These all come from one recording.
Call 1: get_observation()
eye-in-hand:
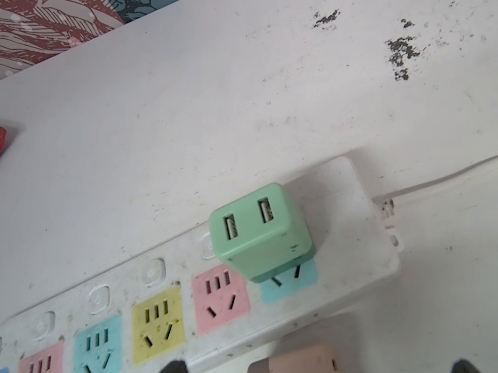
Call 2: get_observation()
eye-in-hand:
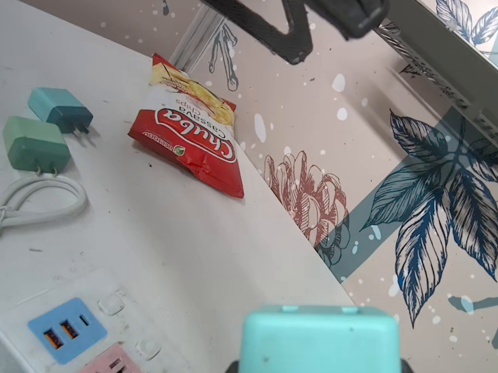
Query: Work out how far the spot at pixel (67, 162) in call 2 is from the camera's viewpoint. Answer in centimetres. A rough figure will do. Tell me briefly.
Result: Around 37 cm.
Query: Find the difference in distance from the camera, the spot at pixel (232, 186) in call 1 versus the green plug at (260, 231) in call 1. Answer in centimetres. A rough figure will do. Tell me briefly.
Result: Looks like 12 cm.
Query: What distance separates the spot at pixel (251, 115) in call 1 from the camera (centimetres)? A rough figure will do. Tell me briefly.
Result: 29 cm.
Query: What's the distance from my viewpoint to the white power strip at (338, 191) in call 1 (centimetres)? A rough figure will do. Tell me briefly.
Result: About 18 cm from the camera.
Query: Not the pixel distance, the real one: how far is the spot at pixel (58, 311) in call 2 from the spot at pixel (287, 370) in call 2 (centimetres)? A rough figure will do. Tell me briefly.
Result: Somewhere around 22 cm.
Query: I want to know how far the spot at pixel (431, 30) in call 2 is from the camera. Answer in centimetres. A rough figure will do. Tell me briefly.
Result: It's about 38 cm away.
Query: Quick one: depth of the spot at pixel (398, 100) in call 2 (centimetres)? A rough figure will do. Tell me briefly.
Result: 56 cm or so.
